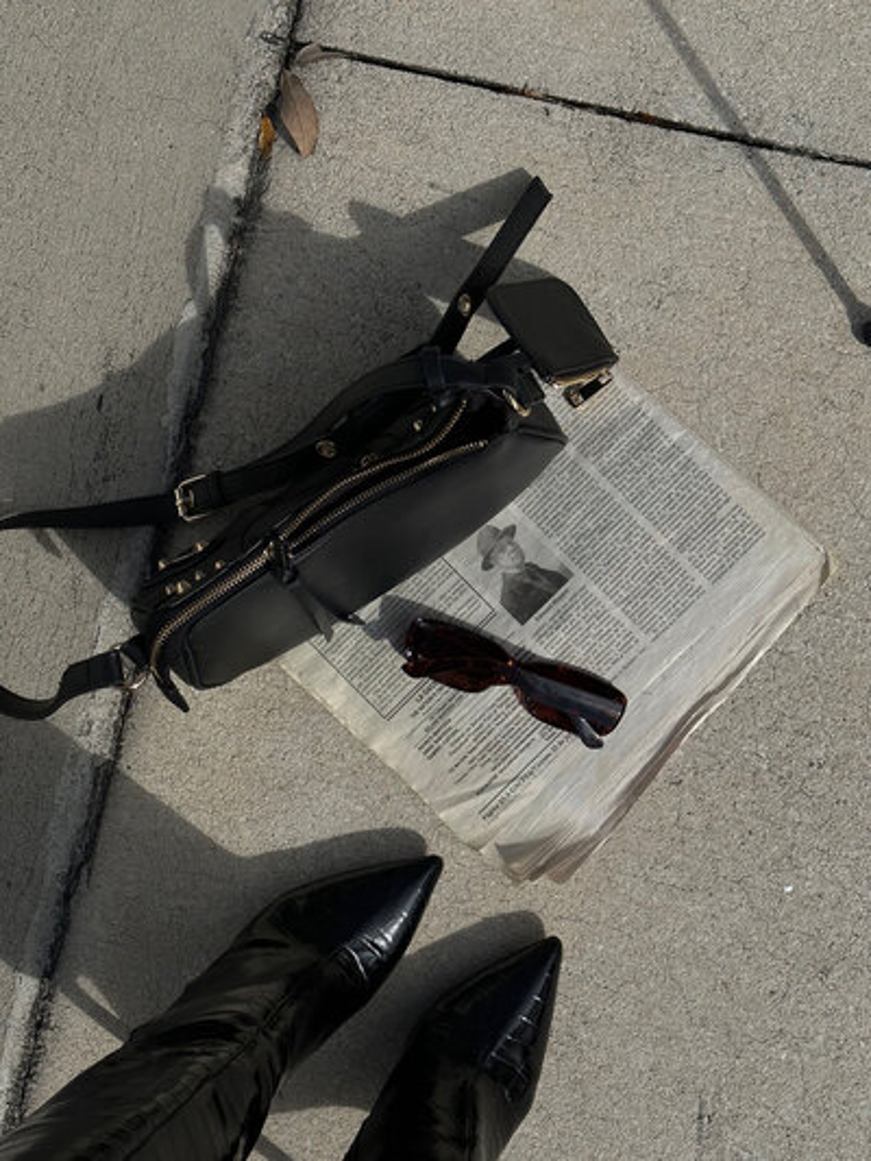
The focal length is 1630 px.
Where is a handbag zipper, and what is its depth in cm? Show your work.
Position in the image: (319, 526)
Opposite edges: (149, 661), (467, 404)
Span in the image = sqrt((467 - 149)**2 + (661 - 404)**2) = 409 px
Physical span ~ 23.0 cm
Distance from the camera = focal length * physical span / span in the image = 1630 * 23.0 / 409 = 91.7 cm
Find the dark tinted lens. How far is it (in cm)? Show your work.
Position in the image: (571, 693)
Opposite edges: (514, 671), (623, 711)
Span in the image = sqrt((623 - 514)**2 + (711 - 671)**2) = 116 px
Physical span ~ 7.3 cm
Distance from the camera = focal length * physical span / span in the image = 1630 * 7.3 / 116 = 102.6 cm
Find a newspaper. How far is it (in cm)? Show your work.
Position in the image: (589, 604)
Opposite edges: (414, 787), (745, 482)
Span in the image = sqrt((745 - 414)**2 + (787 - 482)**2) = 450 px
Physical span ~ 28.9 cm
Distance from the camera = focal length * physical span / span in the image = 1630 * 28.9 / 450 = 104.7 cm
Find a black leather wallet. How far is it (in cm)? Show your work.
Position in the image: (556, 334)
Opposite edges: (508, 284), (602, 386)
Span in the image = sqrt((602 - 508)**2 + (386 - 284)**2) = 139 px
Physical span ~ 8.3 cm
Distance from the camera = focal length * physical span / span in the image = 1630 * 8.3 / 139 = 97.3 cm
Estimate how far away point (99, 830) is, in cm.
105.4
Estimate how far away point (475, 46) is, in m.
1.06
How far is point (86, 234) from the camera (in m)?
1.04
